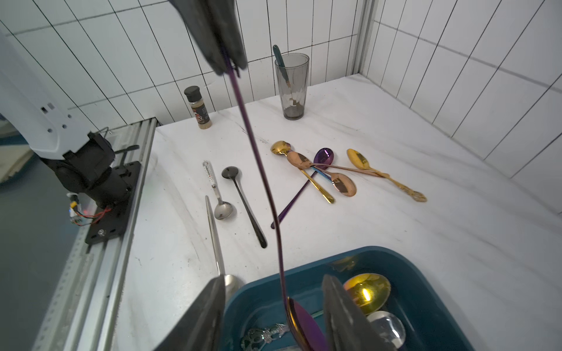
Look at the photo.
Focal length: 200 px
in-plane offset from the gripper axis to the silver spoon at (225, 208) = 9.4cm to the left, 13.5cm down
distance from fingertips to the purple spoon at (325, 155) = 36.4cm
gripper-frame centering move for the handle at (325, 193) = 10.0cm to the right, 11.4cm down
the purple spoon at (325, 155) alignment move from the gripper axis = 11.0cm to the right, 6.7cm down
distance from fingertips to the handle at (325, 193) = 31.0cm
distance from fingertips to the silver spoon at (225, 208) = 29.8cm
